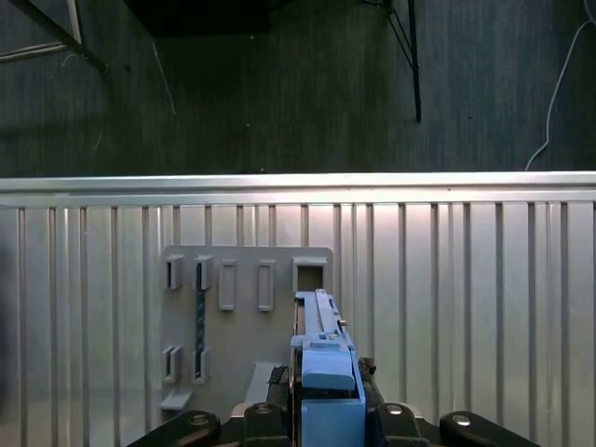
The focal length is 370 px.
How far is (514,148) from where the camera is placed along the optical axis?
126.3cm

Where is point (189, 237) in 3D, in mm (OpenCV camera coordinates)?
(-134, 13, 453)

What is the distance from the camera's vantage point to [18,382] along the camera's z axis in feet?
1.504

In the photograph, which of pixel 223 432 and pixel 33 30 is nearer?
pixel 223 432

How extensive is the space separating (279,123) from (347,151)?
0.252 m

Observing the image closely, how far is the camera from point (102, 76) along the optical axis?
4.174 ft

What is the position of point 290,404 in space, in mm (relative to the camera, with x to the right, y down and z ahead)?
(-3, 61, 126)

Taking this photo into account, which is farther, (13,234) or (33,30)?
(33,30)

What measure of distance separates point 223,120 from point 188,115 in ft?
0.409

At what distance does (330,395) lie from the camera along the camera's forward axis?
12.2 centimetres

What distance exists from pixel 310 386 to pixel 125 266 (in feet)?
1.304

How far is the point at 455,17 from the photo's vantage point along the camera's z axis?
1263 millimetres

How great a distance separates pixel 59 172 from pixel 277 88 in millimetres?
816

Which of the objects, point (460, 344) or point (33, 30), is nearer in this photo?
point (460, 344)

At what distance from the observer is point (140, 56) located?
4.165 feet

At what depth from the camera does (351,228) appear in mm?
451

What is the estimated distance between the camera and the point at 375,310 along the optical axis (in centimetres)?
45.0

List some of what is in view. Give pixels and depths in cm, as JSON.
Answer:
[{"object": "blue carrier rails", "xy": [326, 377], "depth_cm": 12.1}]
